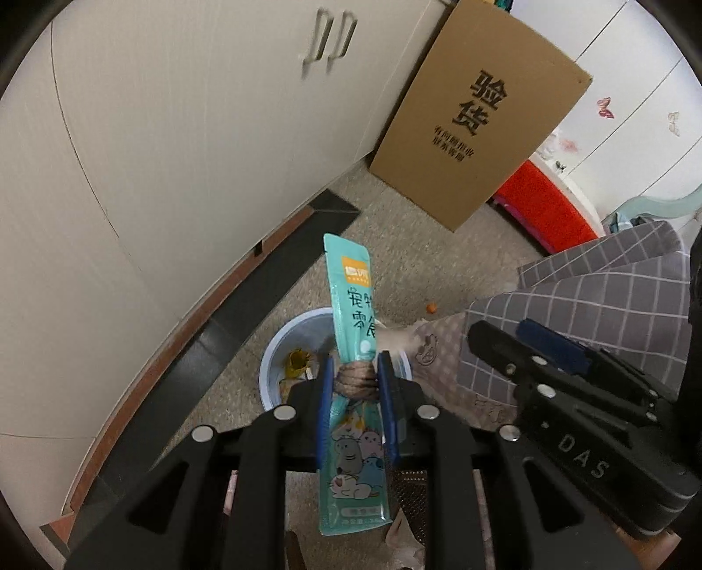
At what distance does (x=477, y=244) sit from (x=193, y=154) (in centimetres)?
107.0

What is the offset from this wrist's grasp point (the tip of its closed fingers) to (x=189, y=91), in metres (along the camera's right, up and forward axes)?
(-0.177, 0.253, 0.061)

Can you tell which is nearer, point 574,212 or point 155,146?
point 155,146

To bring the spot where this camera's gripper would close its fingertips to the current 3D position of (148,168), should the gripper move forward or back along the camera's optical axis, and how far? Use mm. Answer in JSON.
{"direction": "forward", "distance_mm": 90}

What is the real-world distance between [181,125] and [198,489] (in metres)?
0.338

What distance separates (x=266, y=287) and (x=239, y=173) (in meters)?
0.359

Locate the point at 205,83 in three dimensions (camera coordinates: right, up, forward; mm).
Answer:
(-165, 234, 200)

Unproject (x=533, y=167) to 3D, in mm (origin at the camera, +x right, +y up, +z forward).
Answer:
(807, 558, 912)

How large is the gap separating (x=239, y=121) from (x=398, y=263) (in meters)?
0.657

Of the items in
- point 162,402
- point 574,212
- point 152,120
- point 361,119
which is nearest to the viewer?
point 152,120

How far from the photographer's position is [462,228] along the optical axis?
105.8cm

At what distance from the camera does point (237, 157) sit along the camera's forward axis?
361 mm

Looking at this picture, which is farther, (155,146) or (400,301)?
(400,301)

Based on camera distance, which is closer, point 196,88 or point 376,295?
point 196,88

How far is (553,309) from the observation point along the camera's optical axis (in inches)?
9.65

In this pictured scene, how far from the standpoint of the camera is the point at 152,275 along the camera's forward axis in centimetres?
34.7

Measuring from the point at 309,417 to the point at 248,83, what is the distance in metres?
0.379

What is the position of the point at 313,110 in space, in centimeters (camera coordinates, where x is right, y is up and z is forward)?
(-7.6, 35.6, 43.9)

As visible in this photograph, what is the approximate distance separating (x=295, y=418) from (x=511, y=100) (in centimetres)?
89.5

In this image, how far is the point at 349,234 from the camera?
2.807 ft

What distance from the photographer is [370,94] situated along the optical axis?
56.8 cm

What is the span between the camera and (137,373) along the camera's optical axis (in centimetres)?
43.2

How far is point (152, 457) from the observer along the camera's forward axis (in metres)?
0.426

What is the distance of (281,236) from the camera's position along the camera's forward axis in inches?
30.27

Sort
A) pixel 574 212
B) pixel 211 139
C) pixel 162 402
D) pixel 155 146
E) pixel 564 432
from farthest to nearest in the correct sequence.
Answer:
pixel 574 212, pixel 162 402, pixel 211 139, pixel 155 146, pixel 564 432

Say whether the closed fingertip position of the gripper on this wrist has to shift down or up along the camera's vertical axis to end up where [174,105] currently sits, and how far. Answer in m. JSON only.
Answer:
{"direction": "up", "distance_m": 0.236}

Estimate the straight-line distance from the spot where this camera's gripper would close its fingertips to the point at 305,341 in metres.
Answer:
0.419
